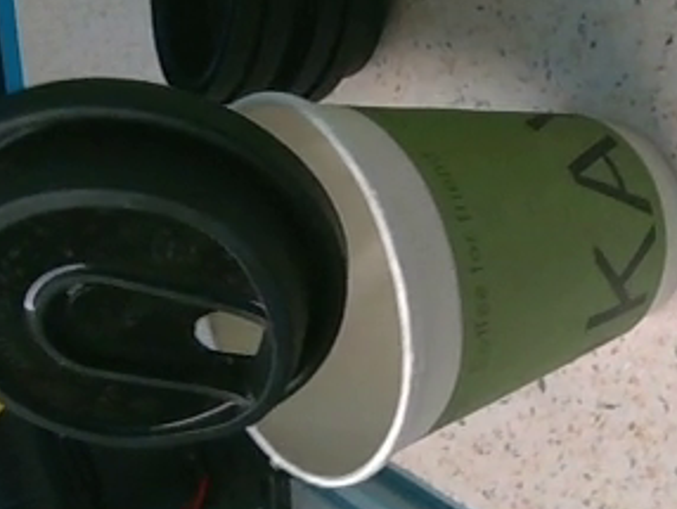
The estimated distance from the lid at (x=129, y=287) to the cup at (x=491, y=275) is 7.1 centimeters.
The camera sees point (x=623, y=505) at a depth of 28.0 centimeters.
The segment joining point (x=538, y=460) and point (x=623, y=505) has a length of 3.7 centimeters.
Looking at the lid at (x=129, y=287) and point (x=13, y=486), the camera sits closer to the lid at (x=129, y=287).
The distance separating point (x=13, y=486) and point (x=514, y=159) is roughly 33.7 centimeters.
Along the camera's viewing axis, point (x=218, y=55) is 30.7 centimeters out.
